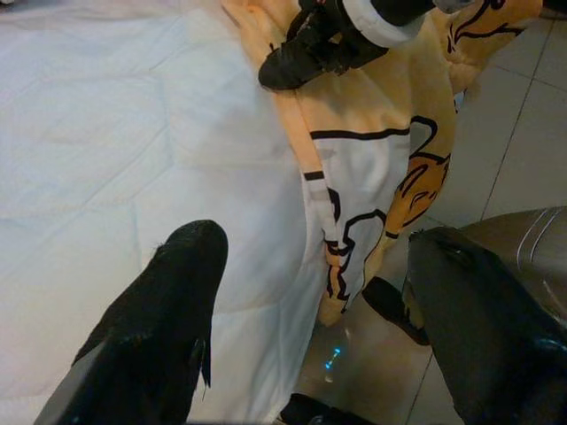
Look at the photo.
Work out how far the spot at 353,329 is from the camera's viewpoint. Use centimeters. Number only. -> 85.4
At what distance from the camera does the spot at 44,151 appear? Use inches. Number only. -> 10.4
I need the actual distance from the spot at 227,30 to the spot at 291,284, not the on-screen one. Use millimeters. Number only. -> 213
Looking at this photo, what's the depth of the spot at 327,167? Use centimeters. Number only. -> 28.4
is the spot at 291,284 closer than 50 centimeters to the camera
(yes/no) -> Yes
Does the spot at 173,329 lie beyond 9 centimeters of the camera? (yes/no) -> No
